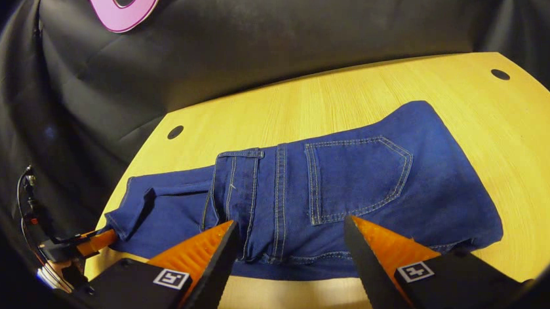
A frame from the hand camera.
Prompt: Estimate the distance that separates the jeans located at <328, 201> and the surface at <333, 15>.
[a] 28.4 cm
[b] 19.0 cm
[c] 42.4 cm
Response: c

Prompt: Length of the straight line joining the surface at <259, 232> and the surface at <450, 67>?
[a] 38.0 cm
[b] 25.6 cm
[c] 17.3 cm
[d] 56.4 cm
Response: d

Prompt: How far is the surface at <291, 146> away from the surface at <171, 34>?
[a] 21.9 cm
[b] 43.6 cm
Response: b

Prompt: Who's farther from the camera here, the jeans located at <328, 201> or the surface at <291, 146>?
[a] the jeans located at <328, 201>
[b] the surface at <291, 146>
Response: b

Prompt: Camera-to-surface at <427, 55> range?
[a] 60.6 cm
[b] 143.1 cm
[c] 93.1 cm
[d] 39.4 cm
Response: d

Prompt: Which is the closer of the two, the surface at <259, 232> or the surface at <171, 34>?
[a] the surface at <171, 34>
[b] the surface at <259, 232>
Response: b

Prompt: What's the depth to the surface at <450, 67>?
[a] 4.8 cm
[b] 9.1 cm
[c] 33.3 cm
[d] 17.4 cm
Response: c

